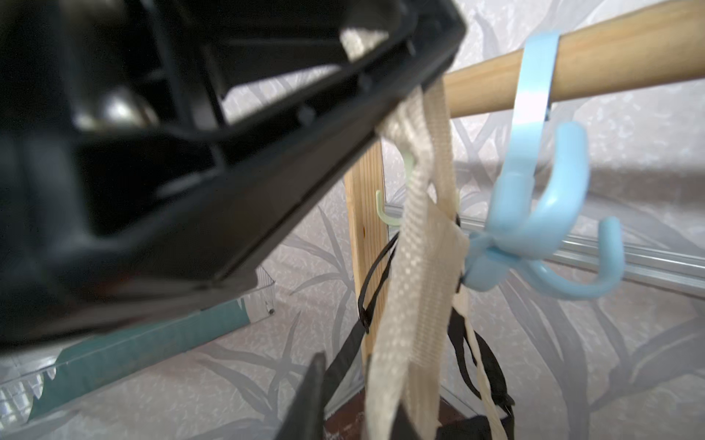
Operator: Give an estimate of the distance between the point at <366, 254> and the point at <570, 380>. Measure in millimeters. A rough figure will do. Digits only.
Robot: 377
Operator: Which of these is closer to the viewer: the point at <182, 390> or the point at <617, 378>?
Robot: point at <617, 378>
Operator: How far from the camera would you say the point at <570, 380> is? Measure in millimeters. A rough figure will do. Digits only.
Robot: 376
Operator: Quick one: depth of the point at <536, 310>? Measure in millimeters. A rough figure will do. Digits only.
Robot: 391
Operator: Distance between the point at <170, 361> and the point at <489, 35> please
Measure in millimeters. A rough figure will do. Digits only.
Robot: 684
